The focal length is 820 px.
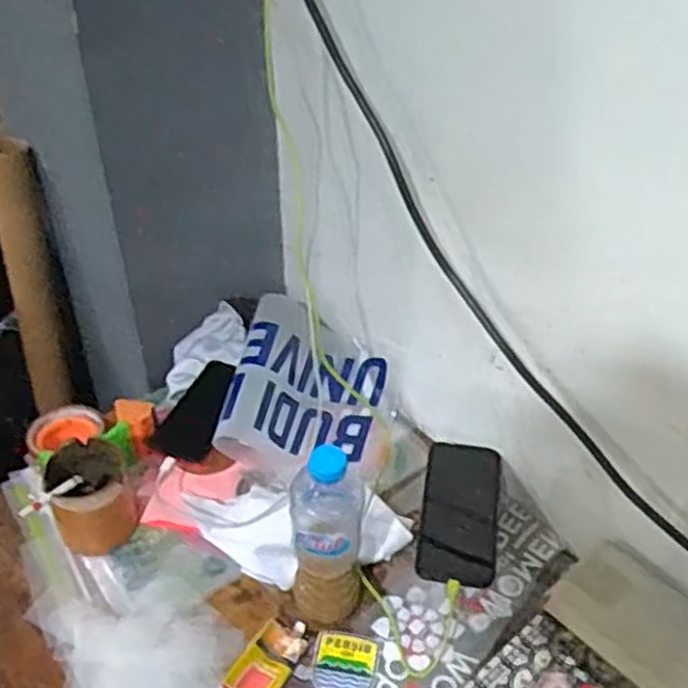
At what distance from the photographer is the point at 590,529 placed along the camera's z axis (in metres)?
0.841

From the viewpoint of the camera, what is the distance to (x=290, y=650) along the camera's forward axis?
788 mm

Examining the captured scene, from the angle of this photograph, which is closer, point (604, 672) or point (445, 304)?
point (604, 672)

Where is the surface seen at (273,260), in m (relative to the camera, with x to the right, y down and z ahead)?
(-0.096, -0.113, 1.112)

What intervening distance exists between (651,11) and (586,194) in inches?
6.00

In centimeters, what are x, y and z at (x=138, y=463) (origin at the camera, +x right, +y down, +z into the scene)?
(-23.7, 13.8, 94.7)

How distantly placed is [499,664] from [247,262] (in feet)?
1.978

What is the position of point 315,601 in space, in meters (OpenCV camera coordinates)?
(-0.027, 0.254, 0.807)

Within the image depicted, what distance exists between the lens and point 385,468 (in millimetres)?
975

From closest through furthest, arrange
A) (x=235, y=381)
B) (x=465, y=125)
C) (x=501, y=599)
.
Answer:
(x=465, y=125) → (x=501, y=599) → (x=235, y=381)

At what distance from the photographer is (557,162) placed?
695 mm

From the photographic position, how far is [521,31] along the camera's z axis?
0.676 metres

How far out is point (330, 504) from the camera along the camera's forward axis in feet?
2.461

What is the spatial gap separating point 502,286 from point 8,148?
71.2 cm

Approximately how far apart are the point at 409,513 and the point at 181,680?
0.312m

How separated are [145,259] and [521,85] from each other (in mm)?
525

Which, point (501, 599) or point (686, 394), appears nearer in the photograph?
point (686, 394)

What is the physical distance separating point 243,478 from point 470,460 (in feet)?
0.878

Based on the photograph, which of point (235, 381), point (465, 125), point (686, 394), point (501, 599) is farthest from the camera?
point (235, 381)

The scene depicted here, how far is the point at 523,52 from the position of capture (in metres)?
0.681

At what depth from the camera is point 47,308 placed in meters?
1.259

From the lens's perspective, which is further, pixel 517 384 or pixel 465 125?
pixel 517 384

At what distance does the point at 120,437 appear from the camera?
95.0cm
